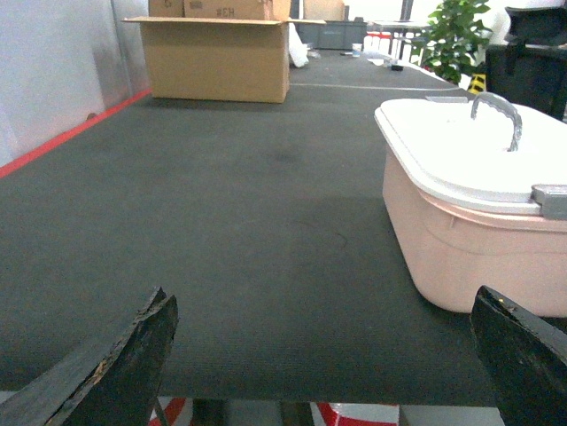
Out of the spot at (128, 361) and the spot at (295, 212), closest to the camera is the spot at (128, 361).
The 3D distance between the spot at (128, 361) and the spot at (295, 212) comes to 501 mm.
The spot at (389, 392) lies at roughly 339 mm from the camera.
